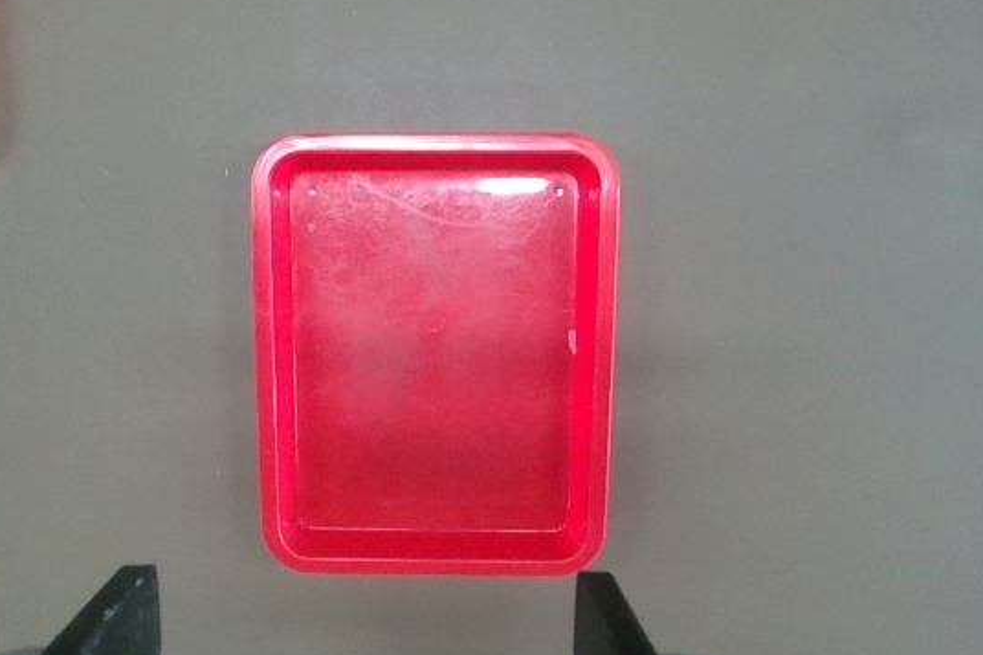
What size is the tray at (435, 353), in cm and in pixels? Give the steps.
Real span ≈ 33.0 cm
Opposite edges: (436, 136), (436, 573)
Span in the image = 573 - 136 = 437 px
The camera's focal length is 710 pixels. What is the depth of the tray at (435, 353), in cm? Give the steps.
Depth = focal length * real span / span in the image = 710 * 33.0 / 437 = 53.6 cm
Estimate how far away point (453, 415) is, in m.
0.560
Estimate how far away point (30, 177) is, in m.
0.544
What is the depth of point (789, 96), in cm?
51.9
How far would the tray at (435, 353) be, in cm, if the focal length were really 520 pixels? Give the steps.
Depth = focal length * real span / span in the image = 520 * 33.0 / 437 = 39.3 cm
